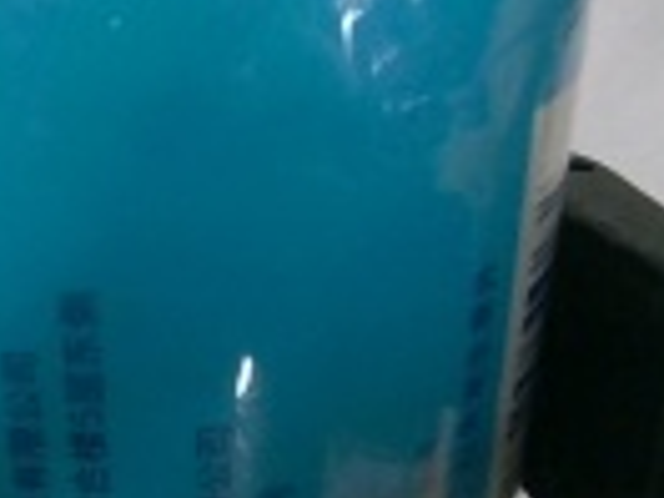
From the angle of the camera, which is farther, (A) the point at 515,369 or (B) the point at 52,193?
(A) the point at 515,369

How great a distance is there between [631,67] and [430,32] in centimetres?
18.3

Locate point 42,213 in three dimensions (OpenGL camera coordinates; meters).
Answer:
(-0.017, 0.002, -0.061)

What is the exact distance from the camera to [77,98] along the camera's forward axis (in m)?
0.06

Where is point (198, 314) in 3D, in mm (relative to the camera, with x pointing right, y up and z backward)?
(-8, -4, -65)

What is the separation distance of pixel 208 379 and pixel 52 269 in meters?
0.01

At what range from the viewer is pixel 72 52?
58mm

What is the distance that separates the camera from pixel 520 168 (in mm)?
75

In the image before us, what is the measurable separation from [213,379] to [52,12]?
24 millimetres

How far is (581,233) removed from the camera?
9.6 cm

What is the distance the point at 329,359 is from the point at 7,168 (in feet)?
0.08

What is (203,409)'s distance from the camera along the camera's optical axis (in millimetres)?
67

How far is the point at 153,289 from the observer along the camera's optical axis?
2.52 inches

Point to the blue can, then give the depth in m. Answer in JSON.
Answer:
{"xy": [148, 7], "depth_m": 0.058}

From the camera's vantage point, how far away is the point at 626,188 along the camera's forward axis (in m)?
0.10

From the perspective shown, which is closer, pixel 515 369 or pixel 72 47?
pixel 72 47

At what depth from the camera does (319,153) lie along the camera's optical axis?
0.212 ft
